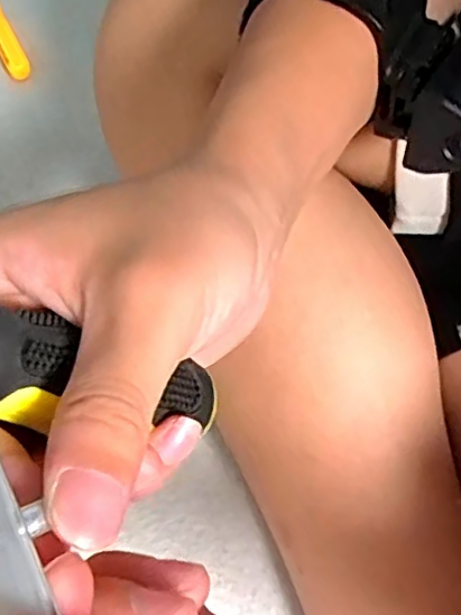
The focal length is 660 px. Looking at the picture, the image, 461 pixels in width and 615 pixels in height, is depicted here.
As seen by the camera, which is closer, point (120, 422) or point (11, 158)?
point (120, 422)

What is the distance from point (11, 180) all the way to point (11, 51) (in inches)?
3.68

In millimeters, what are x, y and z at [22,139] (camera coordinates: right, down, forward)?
(-132, -107, 404)

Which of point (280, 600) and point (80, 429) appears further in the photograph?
point (280, 600)

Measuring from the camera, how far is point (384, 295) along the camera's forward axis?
0.981 ft

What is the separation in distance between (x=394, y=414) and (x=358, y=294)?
0.052 metres

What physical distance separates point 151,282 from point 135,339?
0.045 ft

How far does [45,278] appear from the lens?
0.153m

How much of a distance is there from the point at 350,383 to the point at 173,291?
6.10 inches

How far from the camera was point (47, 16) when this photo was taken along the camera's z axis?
0.469 metres

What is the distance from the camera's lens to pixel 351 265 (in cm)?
29.3

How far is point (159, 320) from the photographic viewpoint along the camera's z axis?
144 millimetres

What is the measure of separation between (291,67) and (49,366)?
130 mm

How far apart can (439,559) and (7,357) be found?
0.210m

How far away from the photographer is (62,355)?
0.148 metres

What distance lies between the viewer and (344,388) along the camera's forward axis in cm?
28.4

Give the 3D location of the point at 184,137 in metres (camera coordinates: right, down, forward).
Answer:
(-0.022, -0.081, 0.310)

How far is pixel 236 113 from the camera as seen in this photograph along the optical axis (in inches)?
7.83

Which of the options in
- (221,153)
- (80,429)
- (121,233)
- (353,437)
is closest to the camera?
(80,429)

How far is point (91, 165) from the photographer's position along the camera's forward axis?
0.416m

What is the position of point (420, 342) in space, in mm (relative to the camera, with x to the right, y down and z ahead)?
(81, 15, 301)

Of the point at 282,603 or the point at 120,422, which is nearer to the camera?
the point at 120,422

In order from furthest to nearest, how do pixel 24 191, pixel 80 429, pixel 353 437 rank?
pixel 24 191 > pixel 353 437 > pixel 80 429
